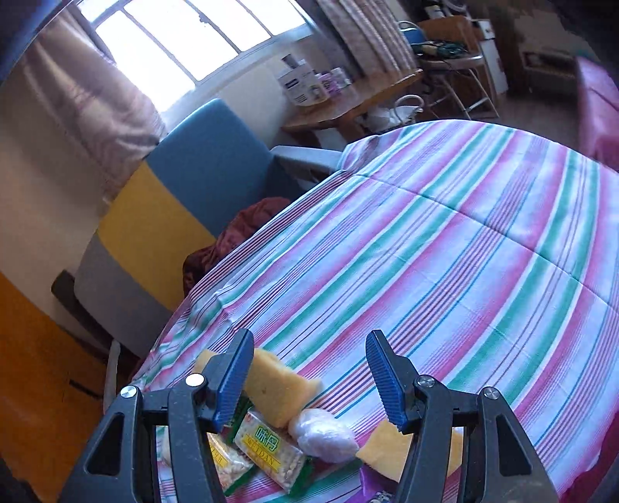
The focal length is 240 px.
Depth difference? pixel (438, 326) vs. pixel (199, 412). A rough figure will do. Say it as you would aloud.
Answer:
thirteen centimetres
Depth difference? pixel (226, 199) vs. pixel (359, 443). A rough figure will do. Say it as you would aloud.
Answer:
sixty-six centimetres
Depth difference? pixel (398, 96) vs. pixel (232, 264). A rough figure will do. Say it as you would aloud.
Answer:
twenty-three centimetres
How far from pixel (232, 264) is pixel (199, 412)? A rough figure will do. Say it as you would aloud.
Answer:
forty centimetres
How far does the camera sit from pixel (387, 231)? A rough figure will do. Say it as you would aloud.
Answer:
thirty centimetres
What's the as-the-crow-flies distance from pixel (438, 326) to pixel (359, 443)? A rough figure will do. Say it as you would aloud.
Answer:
thirteen centimetres
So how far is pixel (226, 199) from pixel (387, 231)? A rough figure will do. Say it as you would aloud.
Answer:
seventy centimetres
